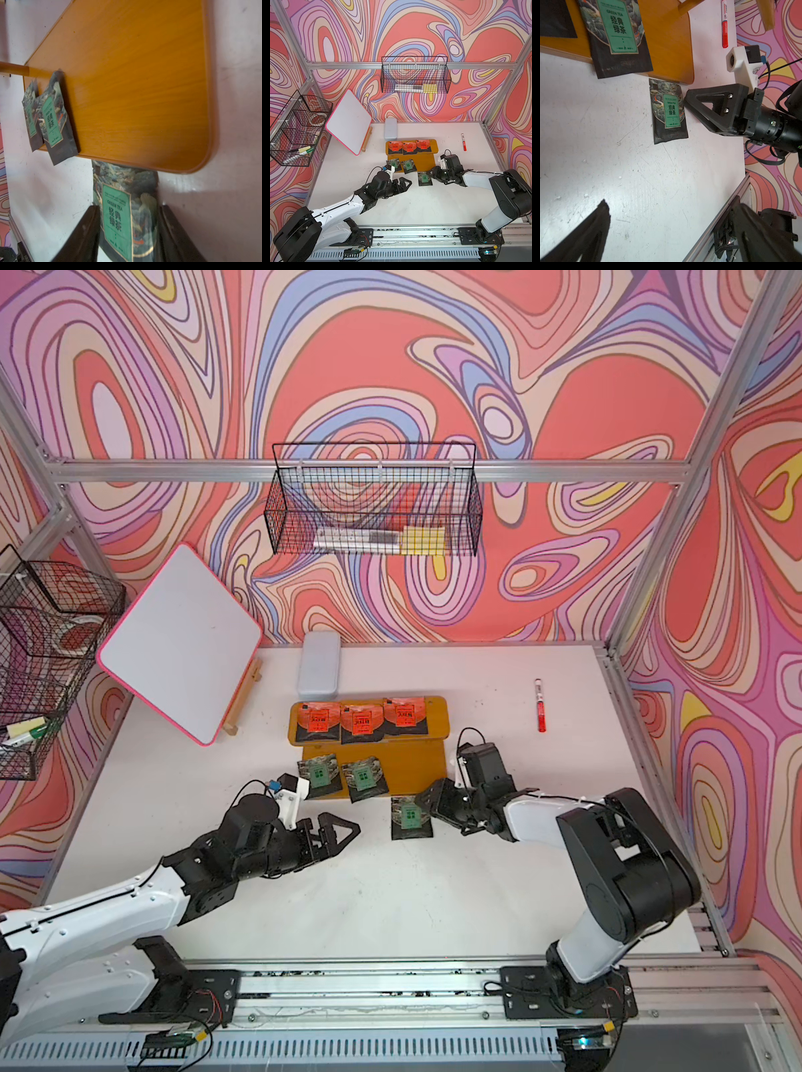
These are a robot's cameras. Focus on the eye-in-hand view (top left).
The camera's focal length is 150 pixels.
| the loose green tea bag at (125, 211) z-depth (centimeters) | 11 |
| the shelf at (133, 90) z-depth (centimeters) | 9 |
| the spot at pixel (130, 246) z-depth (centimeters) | 10 |
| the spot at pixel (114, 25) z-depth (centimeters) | 10 |
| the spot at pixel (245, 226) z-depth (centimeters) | 7 |
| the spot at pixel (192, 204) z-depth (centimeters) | 8 |
